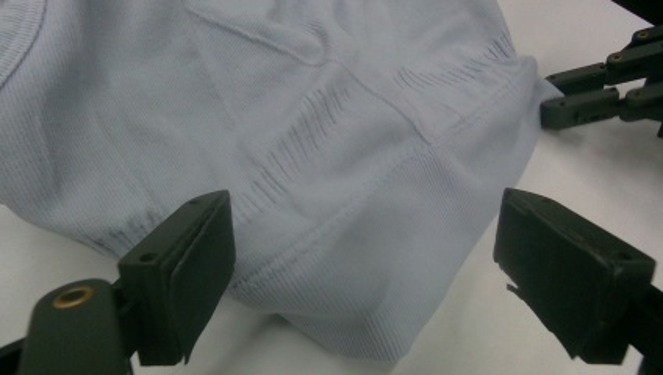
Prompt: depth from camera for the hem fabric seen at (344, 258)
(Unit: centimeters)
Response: The hem fabric seen at (344, 258) sits about 10.6 cm away.

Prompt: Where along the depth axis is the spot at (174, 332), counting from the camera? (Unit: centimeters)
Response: Roughly 6.4 cm.

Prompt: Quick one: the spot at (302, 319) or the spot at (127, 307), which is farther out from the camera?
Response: It would be the spot at (302, 319).

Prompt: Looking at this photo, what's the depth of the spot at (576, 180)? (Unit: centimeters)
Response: Around 22.2 cm.

